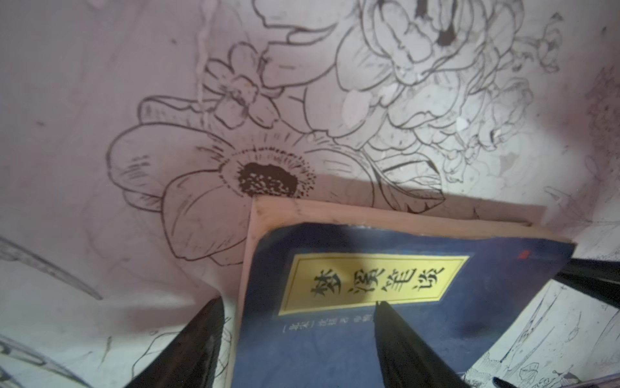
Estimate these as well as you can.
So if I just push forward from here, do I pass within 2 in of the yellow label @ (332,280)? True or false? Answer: True.
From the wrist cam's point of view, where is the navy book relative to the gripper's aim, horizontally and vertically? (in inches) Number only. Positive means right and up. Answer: [+0.6, +1.1]
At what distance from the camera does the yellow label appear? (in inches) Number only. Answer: 3.5
